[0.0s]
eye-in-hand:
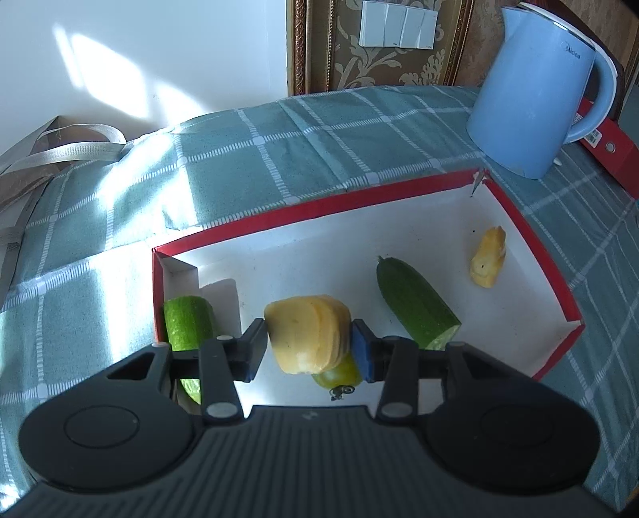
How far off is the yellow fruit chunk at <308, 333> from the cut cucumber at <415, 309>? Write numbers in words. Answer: three inches
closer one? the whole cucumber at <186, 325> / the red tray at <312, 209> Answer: the whole cucumber
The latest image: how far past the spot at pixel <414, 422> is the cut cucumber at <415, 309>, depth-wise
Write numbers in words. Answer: five inches
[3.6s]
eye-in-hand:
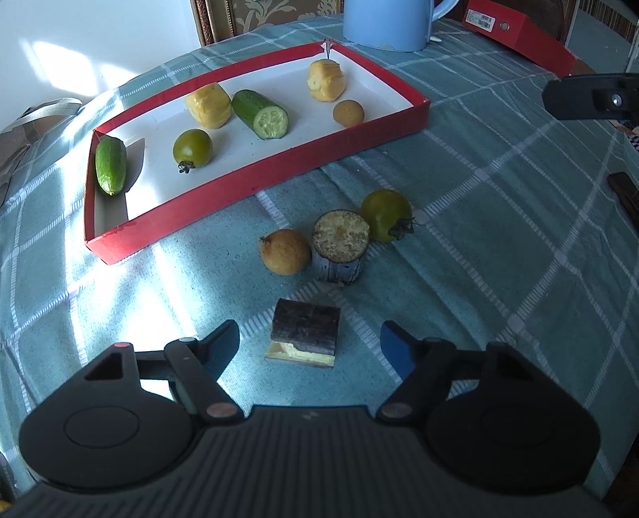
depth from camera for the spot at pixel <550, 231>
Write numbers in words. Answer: eight inches
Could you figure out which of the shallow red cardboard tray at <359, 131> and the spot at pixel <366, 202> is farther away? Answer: the shallow red cardboard tray at <359, 131>
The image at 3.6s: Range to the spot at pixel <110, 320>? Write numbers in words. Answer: seven inches
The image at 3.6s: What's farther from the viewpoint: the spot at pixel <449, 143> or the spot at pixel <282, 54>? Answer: the spot at pixel <282, 54>
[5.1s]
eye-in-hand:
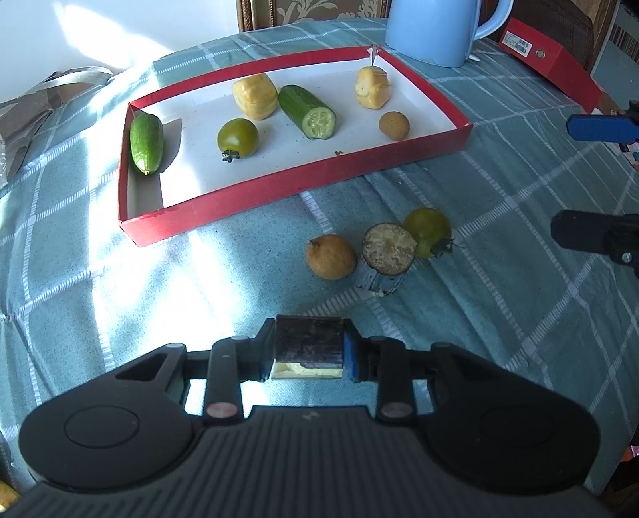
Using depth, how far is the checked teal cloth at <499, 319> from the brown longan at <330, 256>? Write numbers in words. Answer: five inches
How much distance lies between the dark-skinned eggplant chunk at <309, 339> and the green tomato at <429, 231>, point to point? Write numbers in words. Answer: four inches
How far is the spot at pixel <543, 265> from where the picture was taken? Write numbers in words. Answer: eight inches
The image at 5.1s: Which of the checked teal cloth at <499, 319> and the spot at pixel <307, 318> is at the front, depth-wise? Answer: the spot at pixel <307, 318>
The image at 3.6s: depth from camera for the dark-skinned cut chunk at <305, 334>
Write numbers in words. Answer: five inches
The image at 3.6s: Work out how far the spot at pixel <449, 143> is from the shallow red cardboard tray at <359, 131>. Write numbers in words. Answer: four inches
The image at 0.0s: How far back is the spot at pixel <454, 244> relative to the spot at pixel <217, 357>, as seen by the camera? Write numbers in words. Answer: six inches
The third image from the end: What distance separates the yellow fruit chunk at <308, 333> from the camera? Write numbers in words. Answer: five inches
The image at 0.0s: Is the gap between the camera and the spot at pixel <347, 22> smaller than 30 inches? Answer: yes
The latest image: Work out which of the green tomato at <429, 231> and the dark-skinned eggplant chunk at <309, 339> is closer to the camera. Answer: the dark-skinned eggplant chunk
